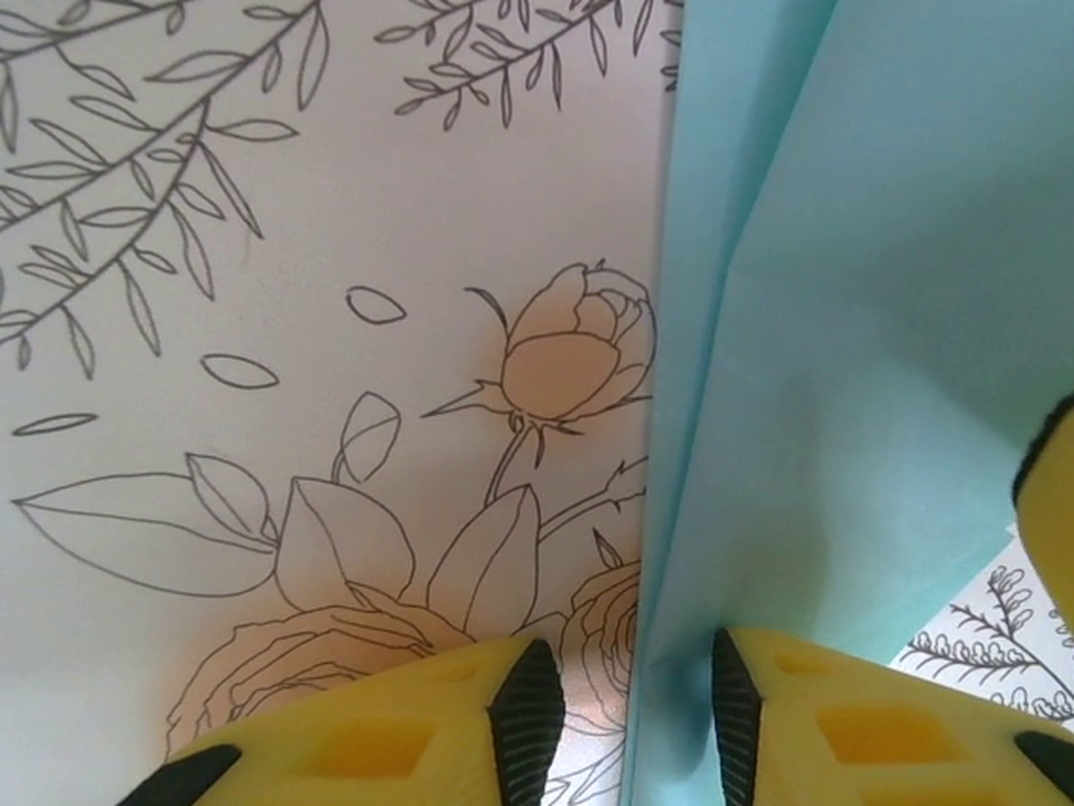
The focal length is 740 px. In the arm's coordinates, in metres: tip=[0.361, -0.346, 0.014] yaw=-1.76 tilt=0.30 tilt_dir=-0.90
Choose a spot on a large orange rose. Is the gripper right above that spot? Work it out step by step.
Large orange rose: pixel (271, 663)
Going straight down, the gripper lands at: (625, 658)
Offset right in the picture ≈ -0.043 m
Offset up in the picture ≈ 0.004 m
Picture right, in the arm's axes = (cos(yaw), sin(yaw)) = (cos(-1.76), sin(-1.76)) = (-0.188, -0.982)
Picture up, in the arm's axes = (-sin(yaw), cos(yaw)) = (0.982, -0.188)
Move = offset right · picture right + offset up · picture up = -0.043 · (-0.188, -0.982) + 0.004 · (0.982, -0.188) = (0.012, 0.041) m
Goal = tip + move = (0.361, -0.346) + (0.012, 0.041) = (0.373, -0.305) m
Length of the move = √(0.012² + 0.041²) = 0.043 m
Lined up (within 0.02 m)? 0.043 ≥ 0.02, so no
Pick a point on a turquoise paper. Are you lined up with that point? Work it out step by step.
Turquoise paper: pixel (976, 227)
Going straight down, the gripper lands at: (625, 658)
Offset right in the picture ≈ 0.042 m
Offset up in the picture ≈ 0.052 m
Picture right, in the arm's axes = (cos(yaw), sin(yaw)) = (cos(-1.76), sin(-1.76)) = (-0.188, -0.982)
Picture up, in the arm's axes = (-sin(yaw), cos(yaw)) = (0.982, -0.188)
Move = offset right · picture right + offset up · picture up = 0.042 · (-0.188, -0.982) + 0.052 · (0.982, -0.188) = (0.043, -0.051) m
Goal = tip + move = (0.361, -0.346) + (0.043, -0.051) = (0.404, -0.397) m
Length of the move = √(0.043² + (-0.051)²) = 0.067 m
Lined up (within 0.02 m)? 0.067 ≥ 0.02, so no
